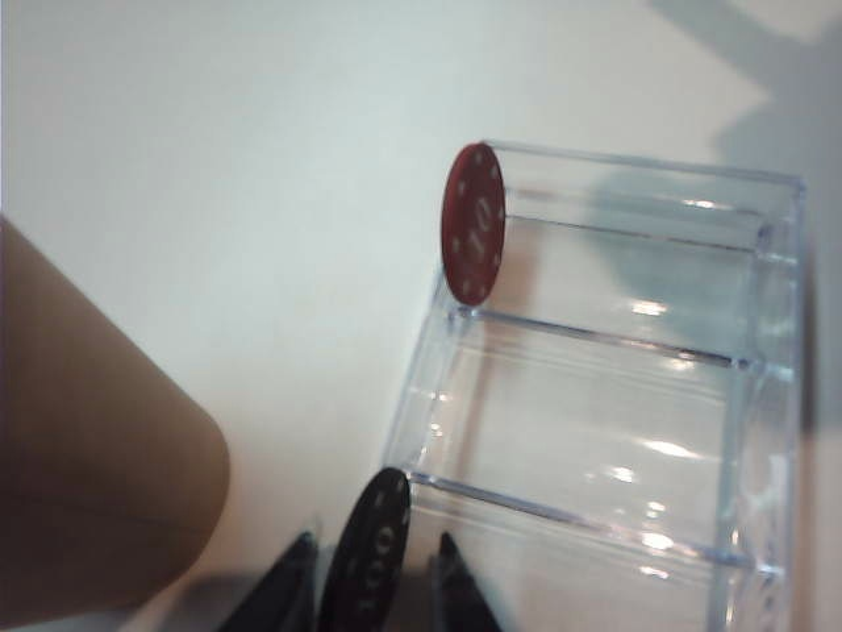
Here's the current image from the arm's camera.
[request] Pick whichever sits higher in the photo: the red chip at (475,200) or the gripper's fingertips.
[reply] The red chip at (475,200).
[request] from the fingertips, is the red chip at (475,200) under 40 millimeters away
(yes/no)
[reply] No.
